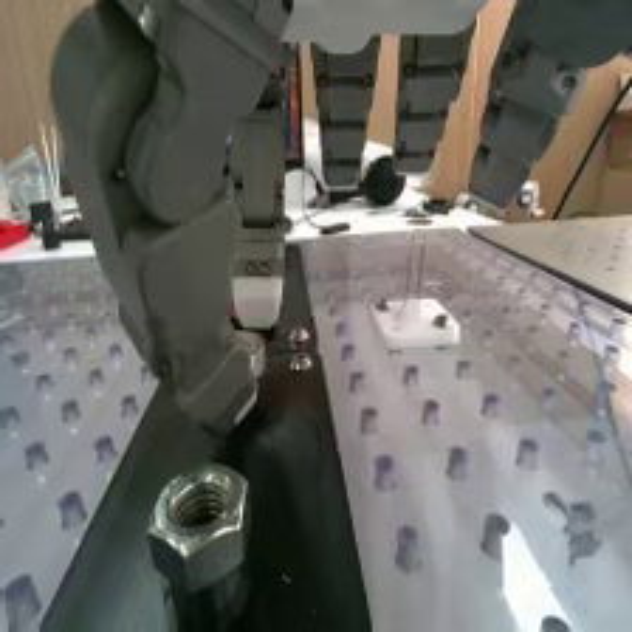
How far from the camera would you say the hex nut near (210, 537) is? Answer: I'd estimate 7.3 centimeters.
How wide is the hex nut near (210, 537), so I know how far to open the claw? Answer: The hex nut near (210, 537): about 1.8 centimeters.
